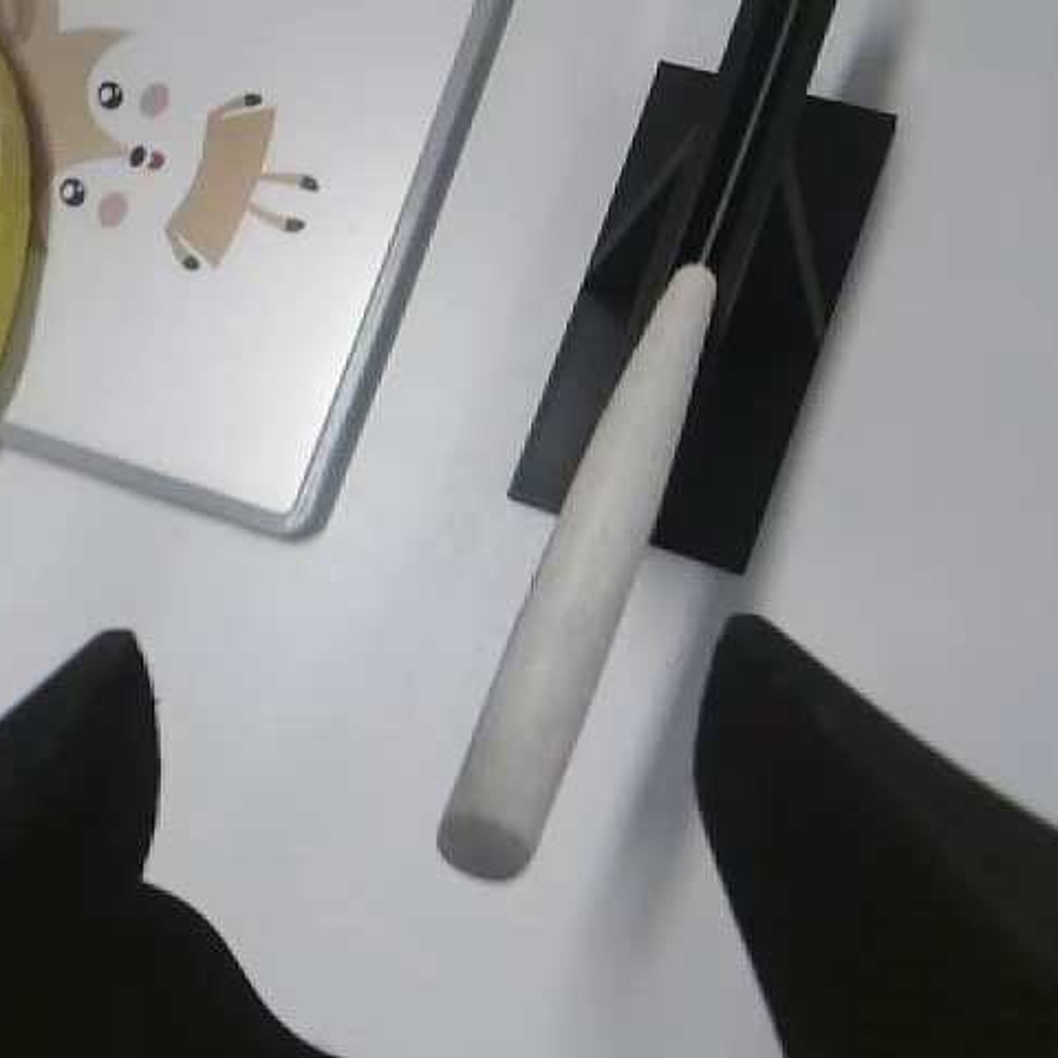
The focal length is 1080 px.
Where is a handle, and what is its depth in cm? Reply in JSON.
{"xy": [556, 651], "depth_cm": 19.5}
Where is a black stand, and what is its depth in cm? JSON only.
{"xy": [772, 320], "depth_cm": 32.5}
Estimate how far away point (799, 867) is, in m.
0.096
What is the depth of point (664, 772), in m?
0.333
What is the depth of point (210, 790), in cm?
35.5
